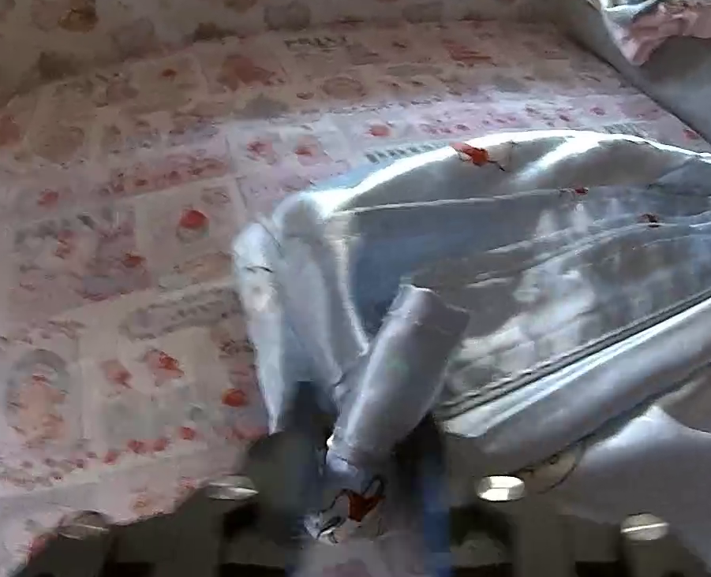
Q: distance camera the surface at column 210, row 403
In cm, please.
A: 14.6 centimeters
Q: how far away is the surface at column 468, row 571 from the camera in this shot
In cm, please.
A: 6.4 centimeters
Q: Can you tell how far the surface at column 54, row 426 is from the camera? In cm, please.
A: 13.3 centimeters
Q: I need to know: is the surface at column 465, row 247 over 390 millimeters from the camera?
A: no
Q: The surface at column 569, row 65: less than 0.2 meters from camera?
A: no
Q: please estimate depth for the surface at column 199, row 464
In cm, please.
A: 13.2 centimeters
